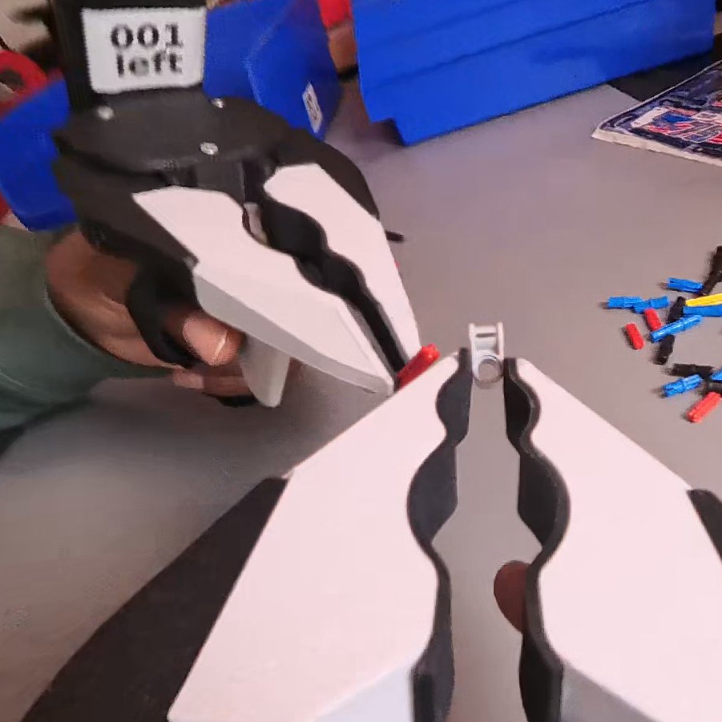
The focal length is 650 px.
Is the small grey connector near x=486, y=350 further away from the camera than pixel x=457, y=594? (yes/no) No.
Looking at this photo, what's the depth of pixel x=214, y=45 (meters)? It's roughly 0.724 meters from the lens.
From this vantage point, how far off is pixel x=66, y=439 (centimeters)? Roughly 37.7 centimeters.
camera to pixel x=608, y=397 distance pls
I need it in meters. 0.254 meters.
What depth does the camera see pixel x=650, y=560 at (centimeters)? 7.4 centimeters or so.
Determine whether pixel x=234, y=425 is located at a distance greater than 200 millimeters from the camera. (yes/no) Yes.
